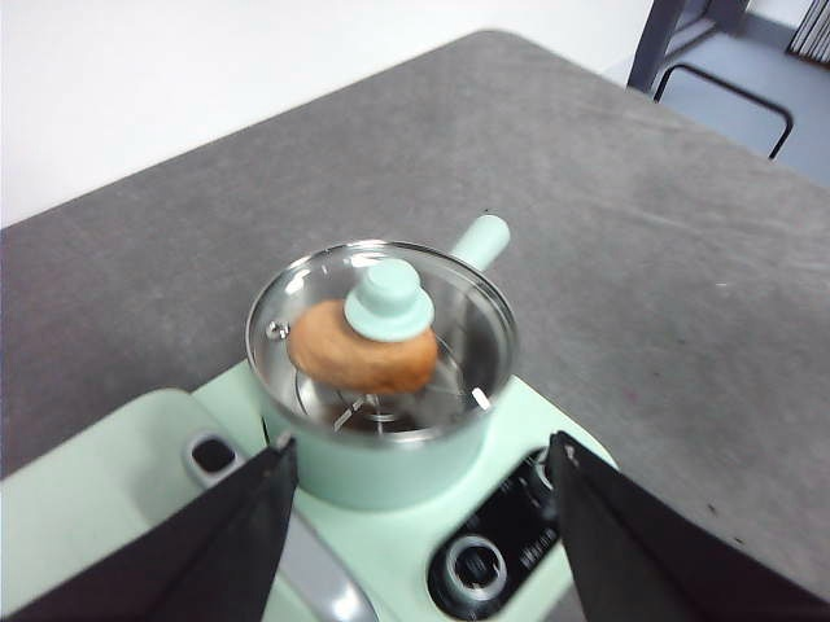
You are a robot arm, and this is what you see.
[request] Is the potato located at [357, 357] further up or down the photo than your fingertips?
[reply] Up.
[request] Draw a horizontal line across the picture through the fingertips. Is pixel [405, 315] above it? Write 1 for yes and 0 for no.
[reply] 1.
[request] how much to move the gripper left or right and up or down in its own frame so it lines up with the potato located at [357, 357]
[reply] Left by 40 mm, down by 71 mm.
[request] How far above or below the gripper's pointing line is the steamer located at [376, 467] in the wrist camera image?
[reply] Down by 117 mm.
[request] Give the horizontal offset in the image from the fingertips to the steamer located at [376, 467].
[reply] Left by 27 mm.
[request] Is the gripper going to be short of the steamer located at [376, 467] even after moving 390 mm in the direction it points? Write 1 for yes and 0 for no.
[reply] 0
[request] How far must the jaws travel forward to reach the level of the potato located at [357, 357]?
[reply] 200 mm.
